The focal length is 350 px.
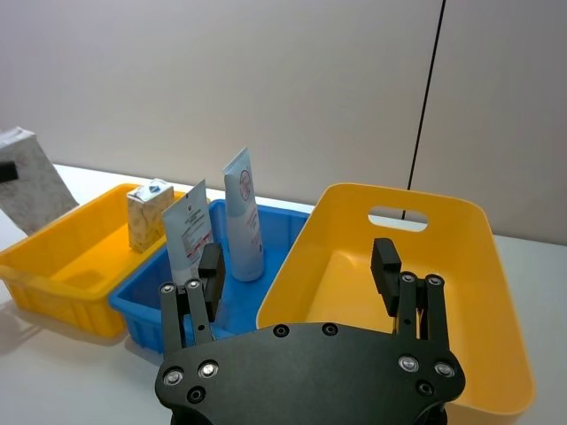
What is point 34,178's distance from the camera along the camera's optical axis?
36.1 cm

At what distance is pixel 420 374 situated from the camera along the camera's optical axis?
0.344 feet

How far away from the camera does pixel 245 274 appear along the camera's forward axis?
46.3cm

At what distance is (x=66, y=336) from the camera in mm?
400

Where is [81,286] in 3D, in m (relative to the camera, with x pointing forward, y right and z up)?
(0.465, -0.274, -0.102)

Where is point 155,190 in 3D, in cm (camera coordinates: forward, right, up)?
(49.1, -18.3, 2.9)

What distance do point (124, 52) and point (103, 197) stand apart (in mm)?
291

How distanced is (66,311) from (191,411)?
1.224 feet

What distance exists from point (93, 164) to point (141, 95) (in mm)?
249

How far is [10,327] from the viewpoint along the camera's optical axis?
41.4 centimetres

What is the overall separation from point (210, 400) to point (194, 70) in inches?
24.18

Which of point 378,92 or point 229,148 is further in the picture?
point 229,148

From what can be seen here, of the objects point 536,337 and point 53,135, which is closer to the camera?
point 536,337

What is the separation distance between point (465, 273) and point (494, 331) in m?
0.133

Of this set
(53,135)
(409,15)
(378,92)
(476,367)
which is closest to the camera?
(476,367)

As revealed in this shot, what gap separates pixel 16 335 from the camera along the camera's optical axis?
0.404 meters

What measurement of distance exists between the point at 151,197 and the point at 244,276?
0.169 metres

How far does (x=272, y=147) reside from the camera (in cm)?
64.9

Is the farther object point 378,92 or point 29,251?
point 378,92

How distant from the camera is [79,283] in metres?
0.469

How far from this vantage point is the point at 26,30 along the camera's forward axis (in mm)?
684

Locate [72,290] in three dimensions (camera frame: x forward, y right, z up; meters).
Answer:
(0.364, -0.225, -0.084)

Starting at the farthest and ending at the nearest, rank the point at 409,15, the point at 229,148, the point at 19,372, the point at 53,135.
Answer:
the point at 53,135
the point at 229,148
the point at 409,15
the point at 19,372
